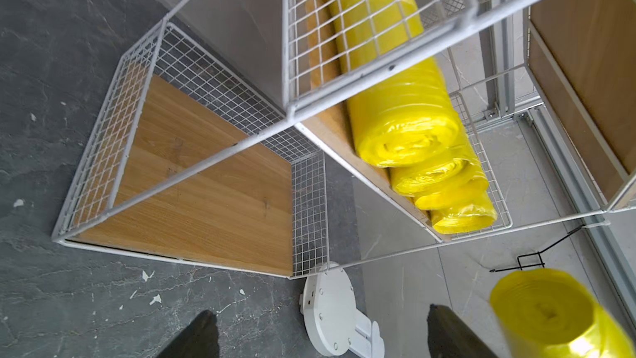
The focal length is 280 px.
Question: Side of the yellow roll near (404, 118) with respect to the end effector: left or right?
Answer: right

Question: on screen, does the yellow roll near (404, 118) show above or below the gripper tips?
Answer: above

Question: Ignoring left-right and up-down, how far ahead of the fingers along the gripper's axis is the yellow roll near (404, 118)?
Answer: 60 mm

